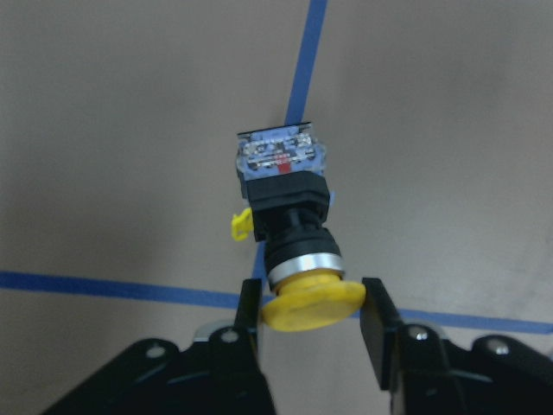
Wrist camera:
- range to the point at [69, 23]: 0.18m
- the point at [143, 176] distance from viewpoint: 0.21m
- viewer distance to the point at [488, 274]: 0.29m
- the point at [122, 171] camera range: 0.20m
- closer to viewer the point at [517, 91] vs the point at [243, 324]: The point at [243, 324]
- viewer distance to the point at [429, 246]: 0.27m
